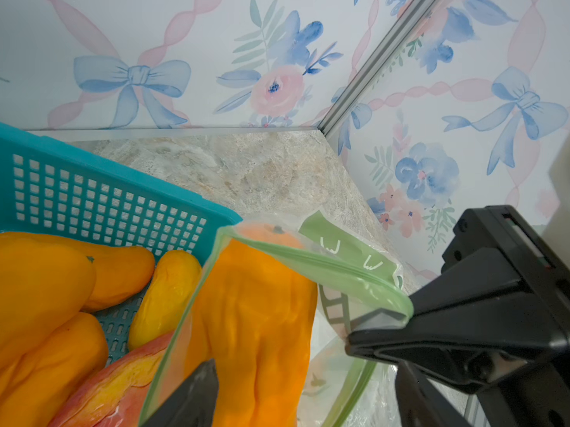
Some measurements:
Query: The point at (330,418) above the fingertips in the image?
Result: no
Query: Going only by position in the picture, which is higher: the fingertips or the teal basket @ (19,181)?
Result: the teal basket @ (19,181)
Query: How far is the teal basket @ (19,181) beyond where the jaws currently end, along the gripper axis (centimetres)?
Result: 16.6 cm
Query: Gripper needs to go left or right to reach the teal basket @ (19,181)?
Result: left
